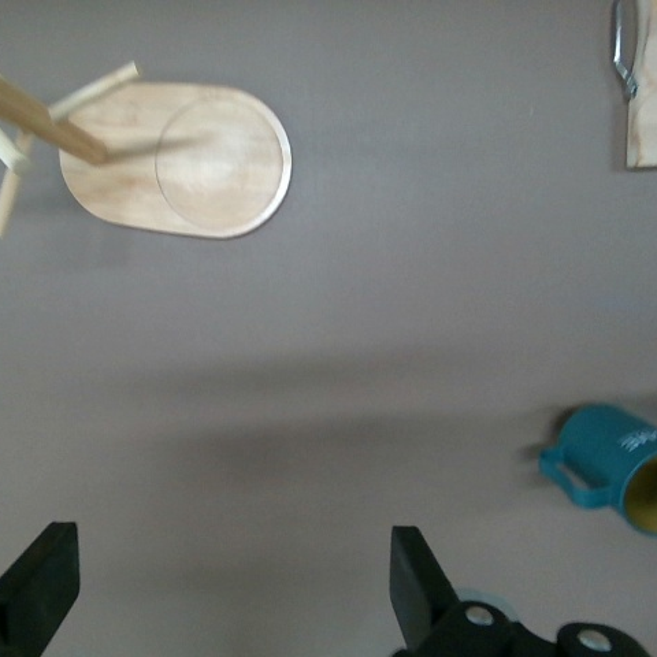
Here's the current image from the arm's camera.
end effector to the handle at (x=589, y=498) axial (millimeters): 261
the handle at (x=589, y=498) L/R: right
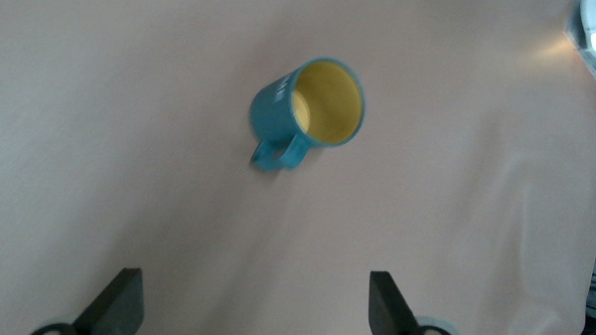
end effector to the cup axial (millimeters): 253
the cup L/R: right
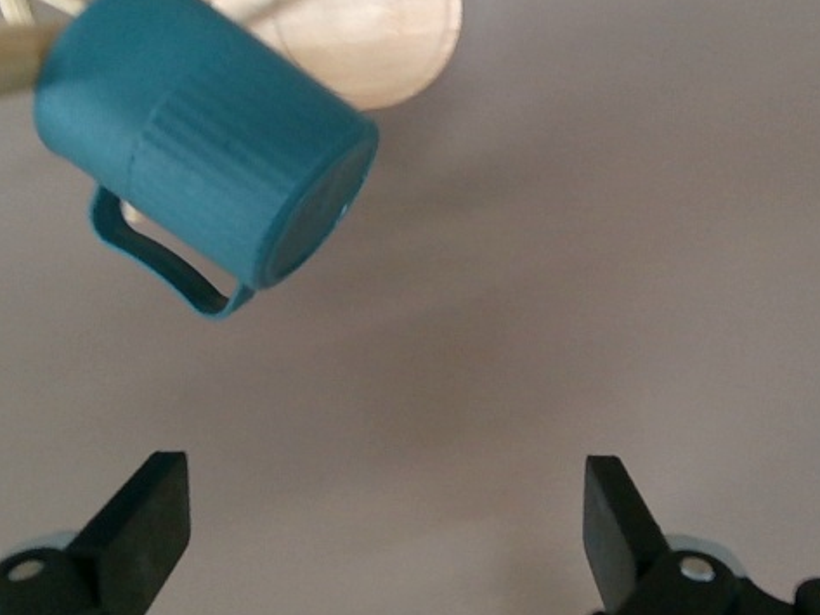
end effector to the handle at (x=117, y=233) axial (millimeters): 113
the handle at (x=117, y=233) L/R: left
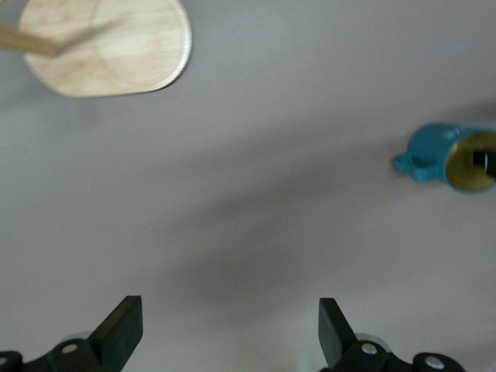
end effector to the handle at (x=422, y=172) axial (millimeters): 225
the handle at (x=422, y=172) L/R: right
